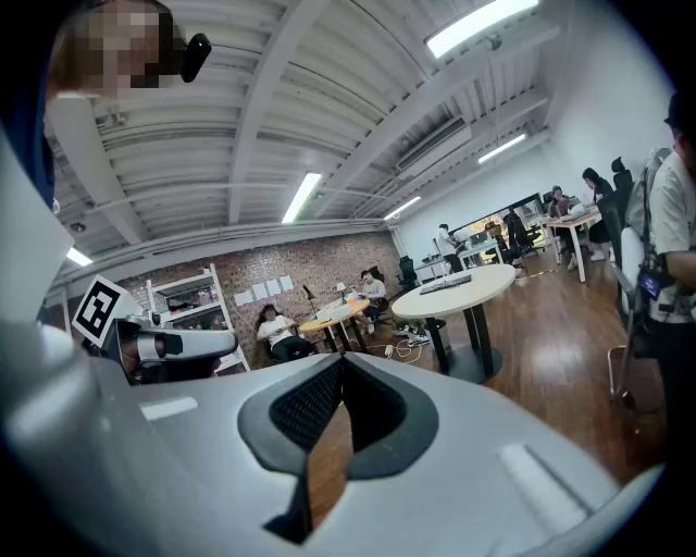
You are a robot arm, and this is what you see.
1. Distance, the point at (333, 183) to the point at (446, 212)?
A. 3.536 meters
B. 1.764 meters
A. 3.536 meters
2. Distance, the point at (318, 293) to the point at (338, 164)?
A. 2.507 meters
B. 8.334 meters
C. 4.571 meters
A. 2.507 meters
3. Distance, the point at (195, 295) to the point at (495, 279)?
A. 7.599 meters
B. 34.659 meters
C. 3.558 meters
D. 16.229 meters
C. 3.558 meters
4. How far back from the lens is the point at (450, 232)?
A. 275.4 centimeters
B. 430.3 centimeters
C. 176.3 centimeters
B. 430.3 centimeters
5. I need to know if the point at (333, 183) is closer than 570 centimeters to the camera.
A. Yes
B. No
A. Yes
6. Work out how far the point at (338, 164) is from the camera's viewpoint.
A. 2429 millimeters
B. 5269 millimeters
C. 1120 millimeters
A. 2429 millimeters
